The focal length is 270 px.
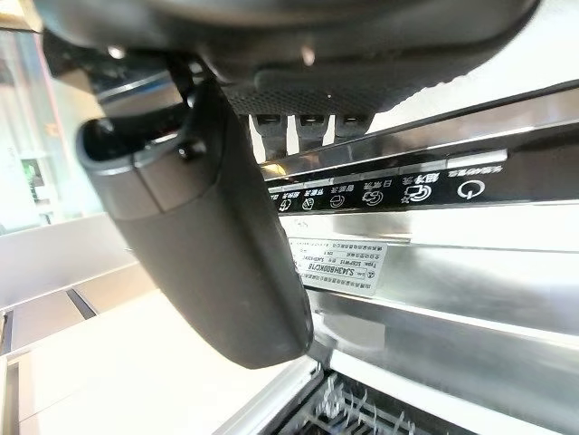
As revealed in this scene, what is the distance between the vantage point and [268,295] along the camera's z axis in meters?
0.076

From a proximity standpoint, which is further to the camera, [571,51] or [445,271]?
[571,51]

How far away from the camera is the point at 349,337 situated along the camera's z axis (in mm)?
127

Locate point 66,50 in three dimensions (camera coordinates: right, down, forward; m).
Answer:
(-0.041, -0.032, 0.050)

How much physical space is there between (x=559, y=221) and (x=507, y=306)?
1.26 inches

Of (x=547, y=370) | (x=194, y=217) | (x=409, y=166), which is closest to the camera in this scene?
(x=194, y=217)

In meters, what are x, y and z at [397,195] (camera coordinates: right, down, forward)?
(0.047, -0.014, 0.120)

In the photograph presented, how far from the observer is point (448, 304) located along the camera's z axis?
0.089 m

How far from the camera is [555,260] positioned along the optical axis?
8.5 centimetres

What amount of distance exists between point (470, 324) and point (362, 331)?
0.046 m

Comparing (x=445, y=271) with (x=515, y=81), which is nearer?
(x=445, y=271)

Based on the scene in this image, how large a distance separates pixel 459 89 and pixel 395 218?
0.106 m

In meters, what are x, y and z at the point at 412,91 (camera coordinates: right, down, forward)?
(0.030, -0.033, 0.067)

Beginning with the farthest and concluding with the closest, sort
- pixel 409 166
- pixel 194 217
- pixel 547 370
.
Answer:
pixel 409 166, pixel 547 370, pixel 194 217

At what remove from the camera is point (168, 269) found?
0.067 meters

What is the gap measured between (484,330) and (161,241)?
3.75 inches

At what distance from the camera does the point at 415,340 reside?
0.109 meters

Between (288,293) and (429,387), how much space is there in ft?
0.305

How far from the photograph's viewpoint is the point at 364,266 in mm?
116

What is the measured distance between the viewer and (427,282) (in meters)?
0.095

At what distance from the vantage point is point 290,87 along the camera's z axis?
0.212 feet

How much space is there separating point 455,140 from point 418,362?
0.301 ft

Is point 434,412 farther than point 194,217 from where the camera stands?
Yes
